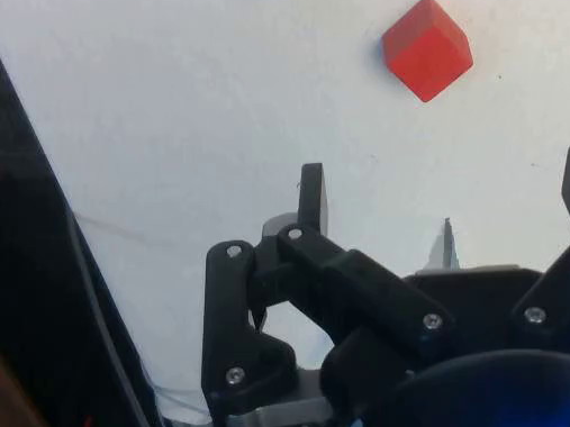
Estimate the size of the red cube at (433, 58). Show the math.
Real size ≈ 6.7 cm
Endpoints: (398, 20), (453, 81)
Size in pixels = √((453 − 398)² + (81 − 20)²) = 82 px
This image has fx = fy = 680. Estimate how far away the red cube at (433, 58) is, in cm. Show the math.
Depth = focal length × real size ÷ size in pixels = 680 × 6.7 ÷ 82 = 55.6 cm
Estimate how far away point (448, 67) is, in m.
0.53
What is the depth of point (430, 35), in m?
0.51
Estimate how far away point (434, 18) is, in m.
0.51
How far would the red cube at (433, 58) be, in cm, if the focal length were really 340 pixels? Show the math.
Depth = focal length × real size ÷ size in pixels = 340 × 6.7 ÷ 82 = 27.8 cm
